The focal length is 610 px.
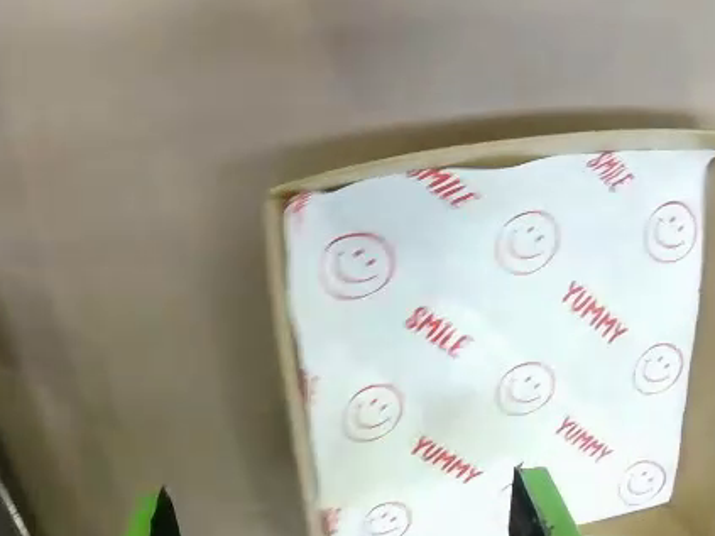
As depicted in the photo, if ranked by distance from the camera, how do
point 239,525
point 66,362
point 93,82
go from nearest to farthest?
point 93,82 < point 66,362 < point 239,525

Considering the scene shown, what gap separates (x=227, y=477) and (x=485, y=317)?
0.088m

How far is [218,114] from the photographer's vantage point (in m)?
0.138

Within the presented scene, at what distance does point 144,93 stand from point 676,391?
179mm

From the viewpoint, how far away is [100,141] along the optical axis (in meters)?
0.137

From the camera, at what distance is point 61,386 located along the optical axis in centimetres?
15.5

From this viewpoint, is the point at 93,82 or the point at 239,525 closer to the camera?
the point at 93,82

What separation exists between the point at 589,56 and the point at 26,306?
0.160m

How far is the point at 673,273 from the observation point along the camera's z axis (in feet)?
0.537

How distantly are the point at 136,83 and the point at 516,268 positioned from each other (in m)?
0.106

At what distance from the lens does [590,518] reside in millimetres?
191

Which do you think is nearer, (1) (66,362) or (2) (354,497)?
(1) (66,362)

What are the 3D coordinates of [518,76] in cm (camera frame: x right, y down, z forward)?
(3.9, -4.7, 14.2)

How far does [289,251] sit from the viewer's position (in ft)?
0.486

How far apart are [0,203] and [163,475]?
9.0 cm

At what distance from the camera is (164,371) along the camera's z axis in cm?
15.7

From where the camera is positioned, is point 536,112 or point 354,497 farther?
point 354,497

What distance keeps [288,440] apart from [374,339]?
39mm

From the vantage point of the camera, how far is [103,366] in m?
0.155

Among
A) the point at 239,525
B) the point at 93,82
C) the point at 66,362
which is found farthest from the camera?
the point at 239,525

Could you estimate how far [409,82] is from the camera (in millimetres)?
140

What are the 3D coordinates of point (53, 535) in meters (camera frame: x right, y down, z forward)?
(-0.101, 0.087, 0.171)

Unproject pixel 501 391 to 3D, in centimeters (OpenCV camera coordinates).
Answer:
(4.1, 3.5, 17.0)
